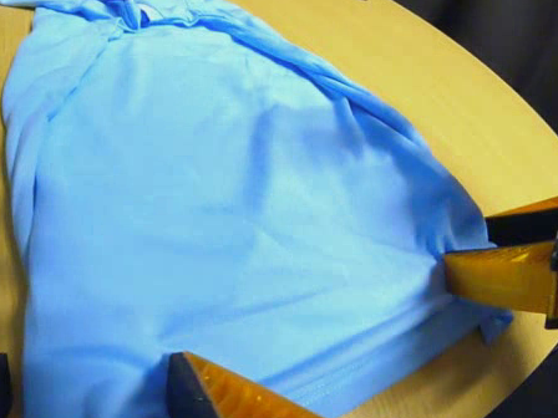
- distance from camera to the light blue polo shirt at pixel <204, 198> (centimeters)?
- From the viewpoint of this photo, the light blue polo shirt at pixel <204, 198> is 19.7 cm away.
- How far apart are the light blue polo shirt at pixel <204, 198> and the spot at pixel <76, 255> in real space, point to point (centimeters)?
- Going straight from the light blue polo shirt at pixel <204, 198> to the spot at pixel <76, 255> covers 7.3 cm.
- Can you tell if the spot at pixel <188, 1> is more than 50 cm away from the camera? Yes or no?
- no
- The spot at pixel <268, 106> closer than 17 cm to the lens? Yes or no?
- no
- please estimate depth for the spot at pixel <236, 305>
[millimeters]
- From the viewpoint of this photo, the spot at pixel <236, 305> is 166 mm away.
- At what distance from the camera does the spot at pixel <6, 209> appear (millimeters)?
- The camera sees the spot at pixel <6, 209> at a depth of 150 mm.
